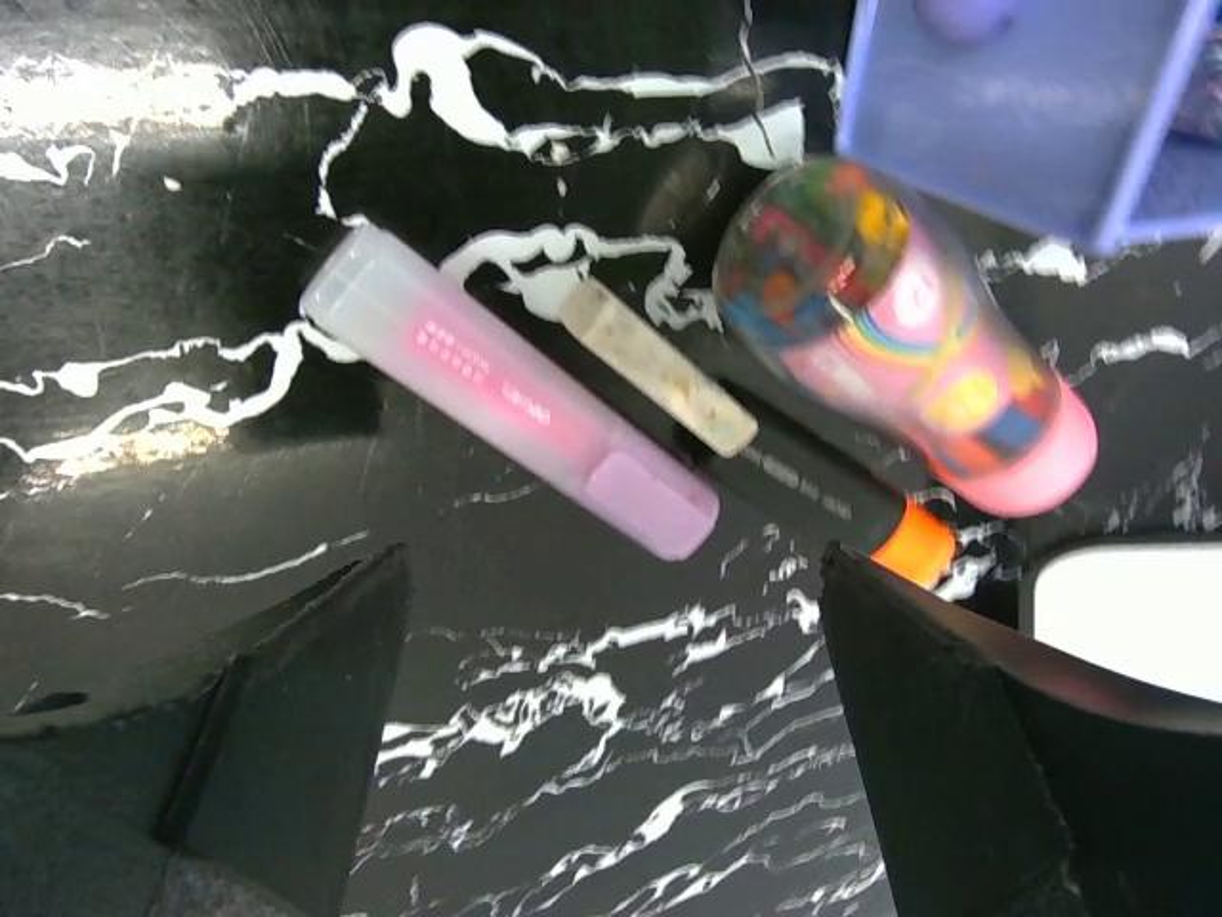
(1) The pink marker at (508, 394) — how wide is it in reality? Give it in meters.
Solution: Approximately 0.023 m
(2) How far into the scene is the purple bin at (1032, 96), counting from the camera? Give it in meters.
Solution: Approximately 0.128 m
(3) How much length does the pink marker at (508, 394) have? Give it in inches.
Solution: Approximately 4.5 in
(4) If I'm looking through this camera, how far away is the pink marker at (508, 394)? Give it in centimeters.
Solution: Approximately 16.4 cm
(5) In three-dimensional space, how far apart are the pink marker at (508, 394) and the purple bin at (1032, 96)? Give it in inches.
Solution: Approximately 4.5 in
